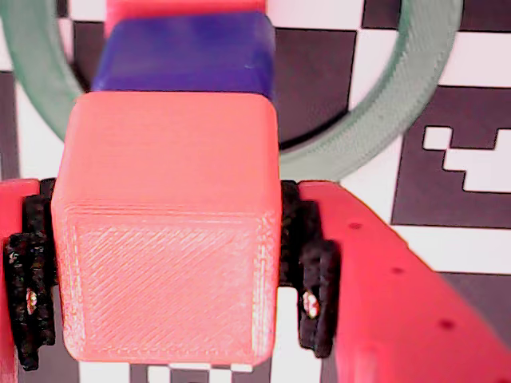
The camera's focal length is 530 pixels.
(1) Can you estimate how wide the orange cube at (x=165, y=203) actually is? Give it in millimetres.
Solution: 44 millimetres
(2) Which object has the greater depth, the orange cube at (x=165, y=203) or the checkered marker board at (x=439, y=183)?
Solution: the checkered marker board
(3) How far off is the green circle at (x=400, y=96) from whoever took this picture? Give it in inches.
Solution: 8.5 inches
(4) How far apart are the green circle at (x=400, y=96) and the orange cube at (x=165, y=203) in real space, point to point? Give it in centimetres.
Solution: 14.2 centimetres
